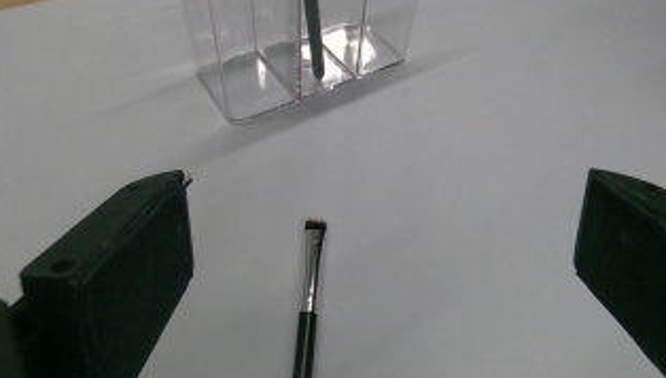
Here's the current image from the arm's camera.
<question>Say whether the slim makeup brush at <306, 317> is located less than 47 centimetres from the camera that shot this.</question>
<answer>Yep</answer>
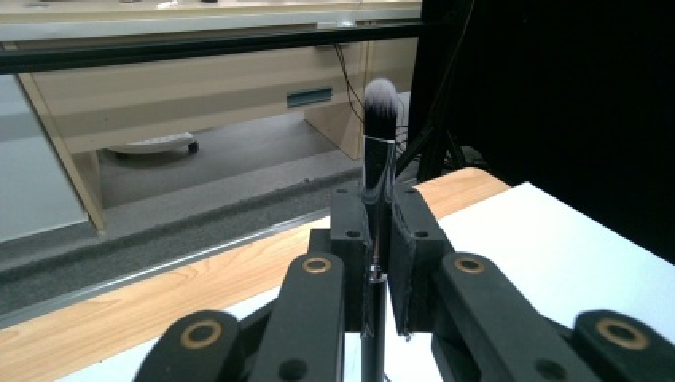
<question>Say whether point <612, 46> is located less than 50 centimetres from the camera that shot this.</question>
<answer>Nope</answer>
